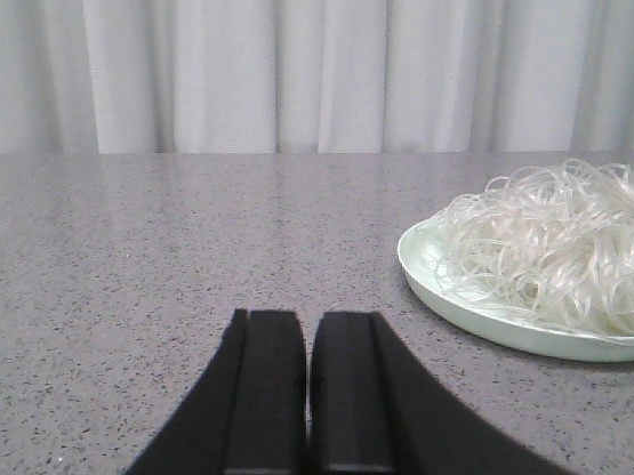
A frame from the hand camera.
- How far away from the viewer does pixel (85, 250) sit? I need it in mm. Format: JSON
- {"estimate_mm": 413}
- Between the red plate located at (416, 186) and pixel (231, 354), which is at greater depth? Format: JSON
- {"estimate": null}
- Say the depth of the plate located at (481, 316). I need it in mm. Format: JSON
- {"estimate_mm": 285}
